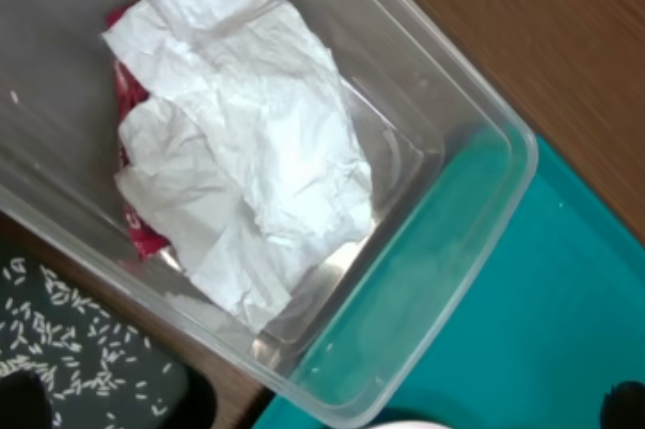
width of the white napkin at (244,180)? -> 178 mm
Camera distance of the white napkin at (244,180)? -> 304 mm
